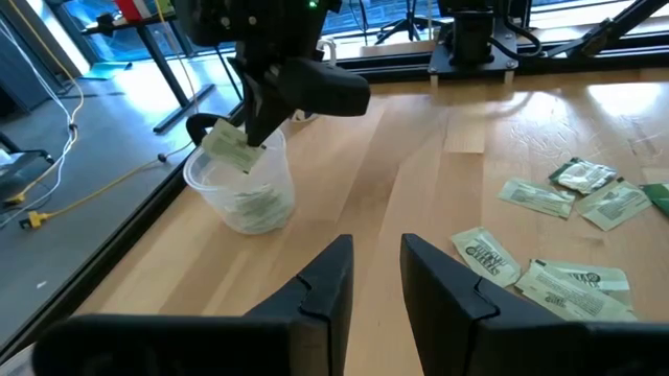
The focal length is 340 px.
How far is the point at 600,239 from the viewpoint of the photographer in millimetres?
278

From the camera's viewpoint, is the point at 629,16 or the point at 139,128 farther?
the point at 139,128

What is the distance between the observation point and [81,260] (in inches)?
67.63

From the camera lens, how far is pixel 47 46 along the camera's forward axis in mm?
3527

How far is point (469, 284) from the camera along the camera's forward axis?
0.069 metres

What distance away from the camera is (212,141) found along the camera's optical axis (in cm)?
30.5

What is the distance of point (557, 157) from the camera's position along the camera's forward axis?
35.8cm

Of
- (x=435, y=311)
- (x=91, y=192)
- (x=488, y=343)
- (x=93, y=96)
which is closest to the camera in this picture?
(x=488, y=343)

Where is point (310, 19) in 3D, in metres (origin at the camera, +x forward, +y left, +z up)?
(0.258, 0.020, 0.132)

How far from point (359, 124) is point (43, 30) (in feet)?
15.075

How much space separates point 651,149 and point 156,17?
7.565ft

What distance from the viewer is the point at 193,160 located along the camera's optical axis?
35.2 centimetres

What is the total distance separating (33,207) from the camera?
222.2 centimetres

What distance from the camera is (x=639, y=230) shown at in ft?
0.907

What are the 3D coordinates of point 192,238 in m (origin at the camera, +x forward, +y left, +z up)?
(0.389, 0.167, -0.055)

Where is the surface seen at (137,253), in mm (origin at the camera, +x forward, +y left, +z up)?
(391, 233, -72)

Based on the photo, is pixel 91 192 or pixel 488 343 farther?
pixel 91 192

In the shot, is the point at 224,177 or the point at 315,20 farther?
the point at 224,177

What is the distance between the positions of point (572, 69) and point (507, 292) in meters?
0.535

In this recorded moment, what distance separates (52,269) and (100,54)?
128.80 inches

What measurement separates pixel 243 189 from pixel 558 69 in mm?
464

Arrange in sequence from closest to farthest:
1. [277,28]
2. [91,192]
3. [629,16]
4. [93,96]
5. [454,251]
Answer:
1. [277,28]
2. [454,251]
3. [629,16]
4. [91,192]
5. [93,96]

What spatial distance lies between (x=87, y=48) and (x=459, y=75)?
15.662 feet
